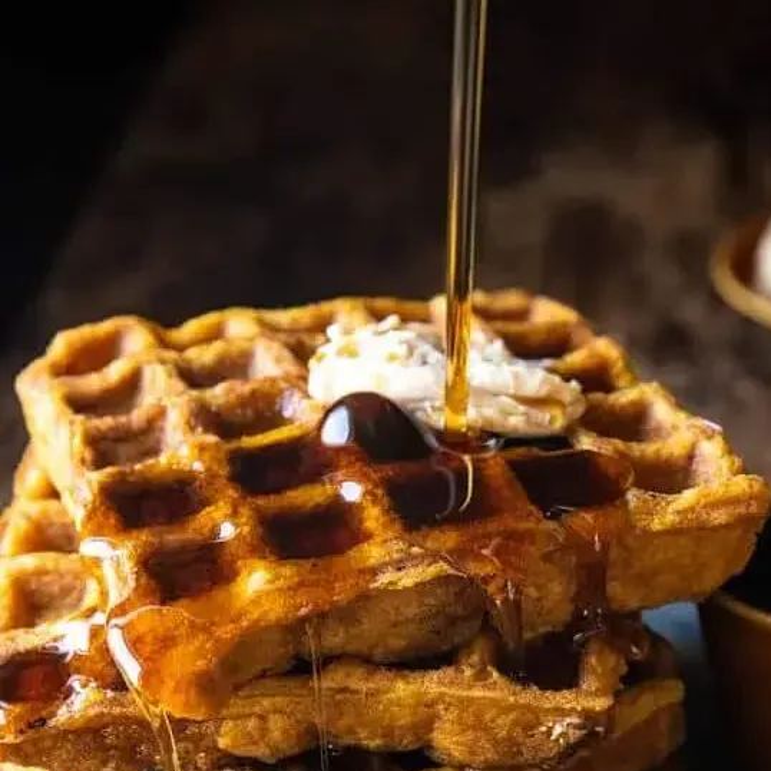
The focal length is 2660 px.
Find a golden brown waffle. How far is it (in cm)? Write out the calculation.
Pixel: (350, 516)
Edges: (58, 487), (763, 516)
Apparent size = sqrt((763 - 58)**2 + (516 - 487)**2) = 706 px
True size ~ 12.4 cm
Depth = focal length * true size / apparent size = 2660 * 12.4 / 706 = 46.7 cm
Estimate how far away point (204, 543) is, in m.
0.457
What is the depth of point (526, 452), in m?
0.479
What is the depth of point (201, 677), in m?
0.435
